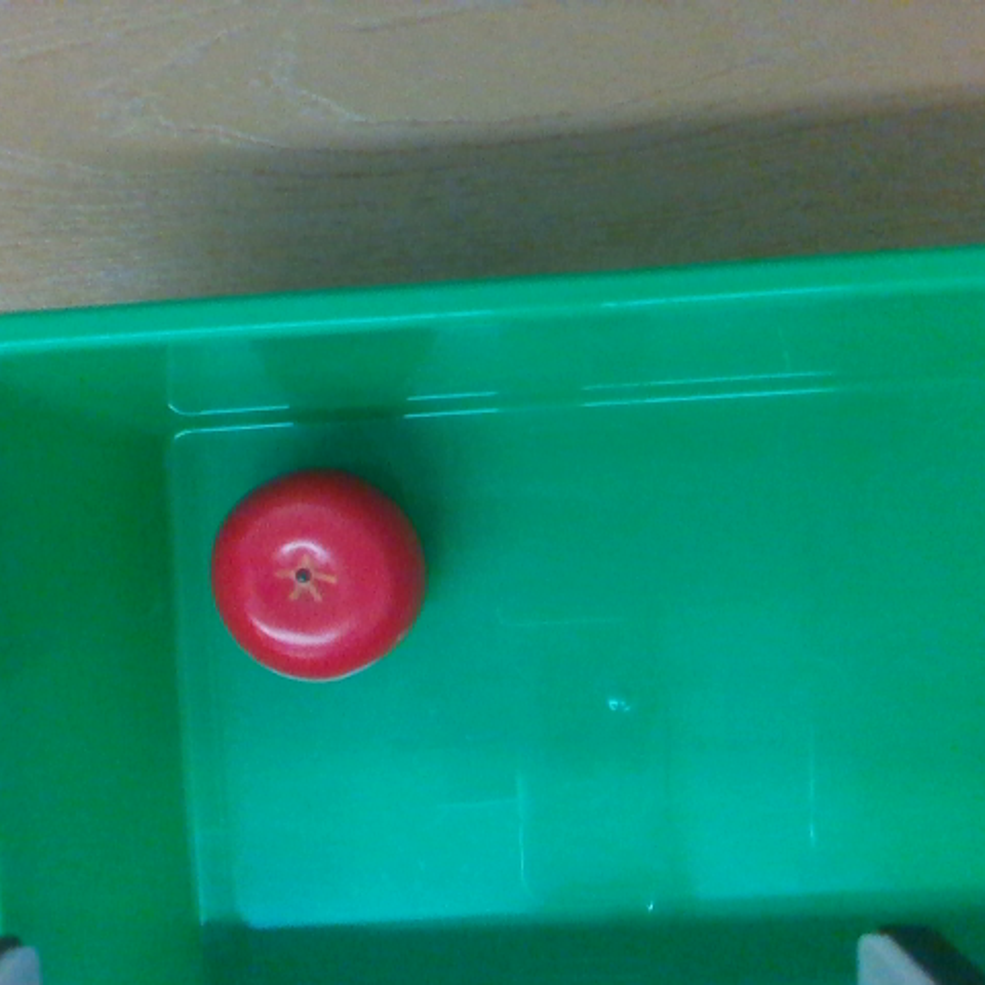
[request] Is the smooth red fruit at (319, 569) neither right of the centre nor in the exact middle of the photo?
A. yes
B. no
[reply] A
[request] If the photo were mistakenly rotated 180 degrees and then flipped left-to-right, which side of centre would the glossy green plastic container at (743, 692) be on, left or right?
A. left
B. right
[reply] B
[request] If the glossy green plastic container at (743, 692) slid sideways at a constant speed, which way, right or left, would get it out of the photo later?
A. left
B. right
[reply] A
